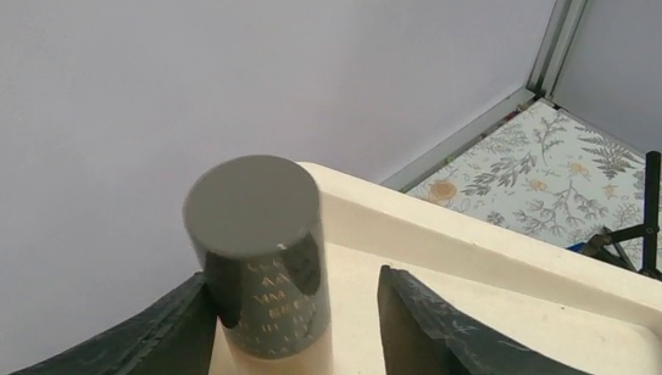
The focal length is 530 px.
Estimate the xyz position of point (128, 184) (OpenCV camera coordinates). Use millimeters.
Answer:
(-143, -2, 363)

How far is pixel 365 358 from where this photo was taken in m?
0.209

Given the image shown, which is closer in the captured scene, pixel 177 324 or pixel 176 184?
pixel 177 324

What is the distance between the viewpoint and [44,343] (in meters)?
0.389

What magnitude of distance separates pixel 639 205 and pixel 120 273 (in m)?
0.531

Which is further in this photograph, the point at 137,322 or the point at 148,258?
the point at 148,258

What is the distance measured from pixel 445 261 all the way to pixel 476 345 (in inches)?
5.69

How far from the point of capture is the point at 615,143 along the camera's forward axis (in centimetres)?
64.5

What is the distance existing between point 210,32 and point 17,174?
148 mm

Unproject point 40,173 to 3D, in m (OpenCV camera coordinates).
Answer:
(-0.178, -0.009, 0.311)

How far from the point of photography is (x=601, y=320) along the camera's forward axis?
220mm

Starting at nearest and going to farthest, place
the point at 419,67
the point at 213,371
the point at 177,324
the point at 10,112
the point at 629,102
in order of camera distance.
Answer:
the point at 177,324, the point at 213,371, the point at 10,112, the point at 419,67, the point at 629,102

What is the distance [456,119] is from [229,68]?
0.369m

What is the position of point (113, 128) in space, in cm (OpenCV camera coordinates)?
(-13.9, -3.8, 33.0)

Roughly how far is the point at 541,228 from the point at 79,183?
0.447 m

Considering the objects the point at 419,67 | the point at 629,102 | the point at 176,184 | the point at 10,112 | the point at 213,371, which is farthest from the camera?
the point at 629,102

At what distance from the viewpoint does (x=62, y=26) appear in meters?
0.275

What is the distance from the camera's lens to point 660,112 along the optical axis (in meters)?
0.654

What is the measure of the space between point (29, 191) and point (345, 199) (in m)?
0.211

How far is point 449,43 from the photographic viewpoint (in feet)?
1.792

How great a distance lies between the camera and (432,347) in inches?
3.41

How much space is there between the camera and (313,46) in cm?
41.6

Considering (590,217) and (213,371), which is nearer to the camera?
(213,371)
